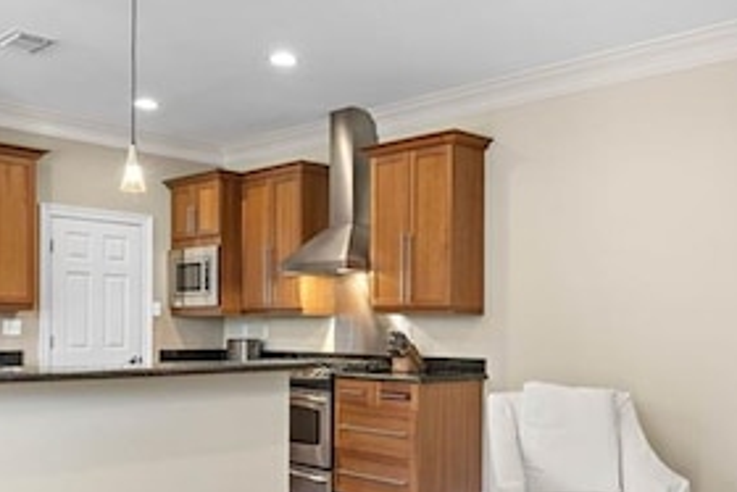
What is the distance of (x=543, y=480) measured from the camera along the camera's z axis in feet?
12.1

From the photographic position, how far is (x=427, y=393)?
190 inches

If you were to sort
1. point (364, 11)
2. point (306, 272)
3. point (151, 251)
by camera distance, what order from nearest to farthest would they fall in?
point (364, 11), point (306, 272), point (151, 251)

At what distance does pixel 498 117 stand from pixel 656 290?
63.4 inches

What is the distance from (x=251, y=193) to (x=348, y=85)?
177cm

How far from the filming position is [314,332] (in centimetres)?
665

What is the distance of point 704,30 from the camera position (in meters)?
4.06

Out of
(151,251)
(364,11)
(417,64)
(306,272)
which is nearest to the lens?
(364,11)

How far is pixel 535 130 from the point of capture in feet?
16.3

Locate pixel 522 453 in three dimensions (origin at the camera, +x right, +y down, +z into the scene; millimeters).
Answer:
(766, 1030, 3746)

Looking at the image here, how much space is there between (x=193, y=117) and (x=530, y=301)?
3.04 meters

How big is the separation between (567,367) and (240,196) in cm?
339

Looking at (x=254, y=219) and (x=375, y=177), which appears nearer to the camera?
(x=375, y=177)

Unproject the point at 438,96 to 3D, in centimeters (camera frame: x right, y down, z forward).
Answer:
(50, -97, 548)

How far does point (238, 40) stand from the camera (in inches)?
184

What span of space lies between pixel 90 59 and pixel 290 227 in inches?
74.3

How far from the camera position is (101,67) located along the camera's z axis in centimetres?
526

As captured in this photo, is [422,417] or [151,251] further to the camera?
[151,251]

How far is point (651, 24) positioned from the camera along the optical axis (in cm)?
407

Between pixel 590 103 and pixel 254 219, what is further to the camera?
pixel 254 219

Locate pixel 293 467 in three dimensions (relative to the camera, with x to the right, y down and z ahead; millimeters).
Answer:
(-521, 1592, 5605)

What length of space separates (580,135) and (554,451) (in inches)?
77.5

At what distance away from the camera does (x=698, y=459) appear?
12.9 ft
